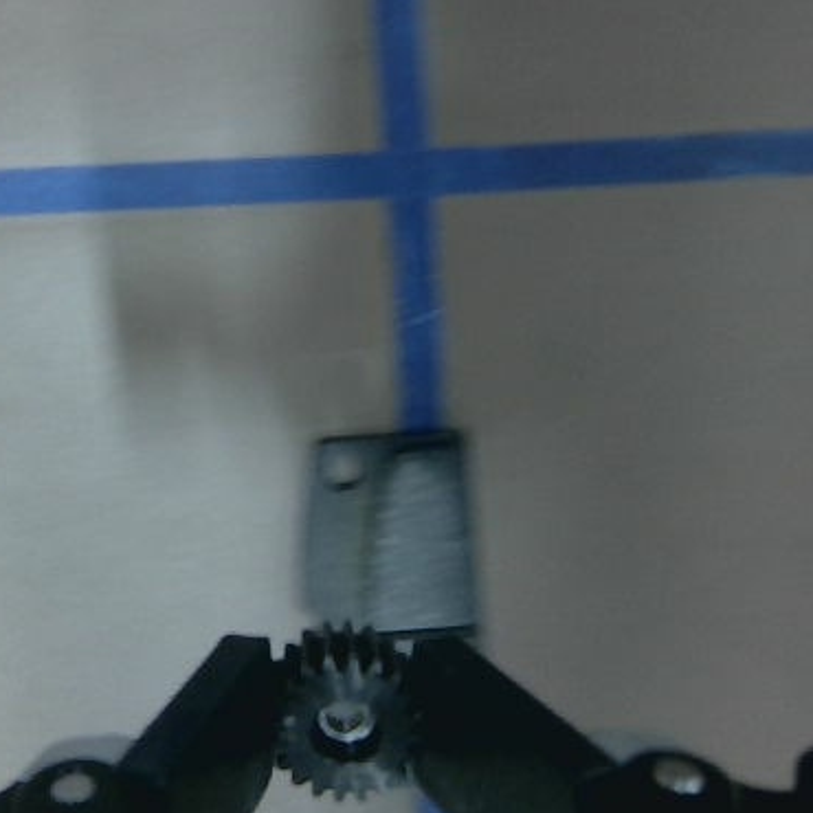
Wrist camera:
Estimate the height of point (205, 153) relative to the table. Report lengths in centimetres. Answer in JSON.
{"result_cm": 0}
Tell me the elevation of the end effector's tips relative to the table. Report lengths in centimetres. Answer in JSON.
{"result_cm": 7}
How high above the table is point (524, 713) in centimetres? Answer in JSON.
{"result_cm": 10}
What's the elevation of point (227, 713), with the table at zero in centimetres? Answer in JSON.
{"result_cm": 10}
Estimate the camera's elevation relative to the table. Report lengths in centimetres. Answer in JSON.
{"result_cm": 21}
